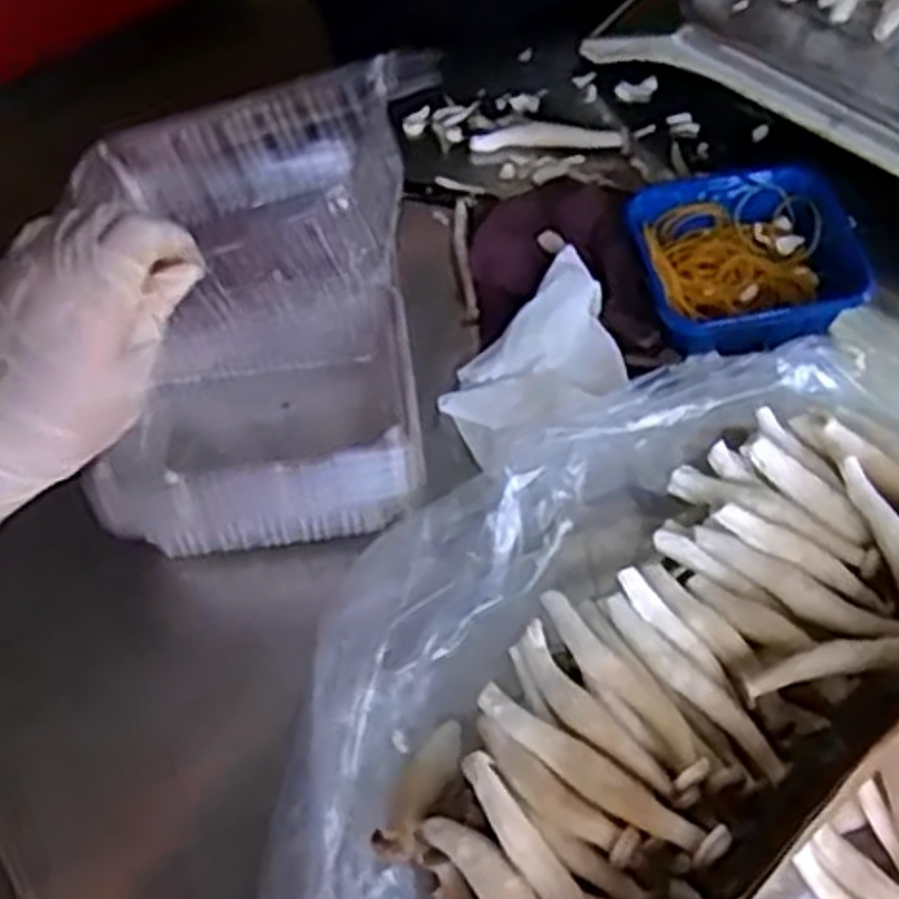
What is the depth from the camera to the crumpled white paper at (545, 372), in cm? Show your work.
Edge pixels: (440, 414), (602, 299)
Actual size parallel to the image plane ≈ 12.4 cm
Apparent size = √((602 - 440)² + (414 - 299)²) = 199 px
Focal length ≈ 1140 px
Distance = focal length · actual size / apparent size = 1140 · 12.4 / 199 = 71.0 cm
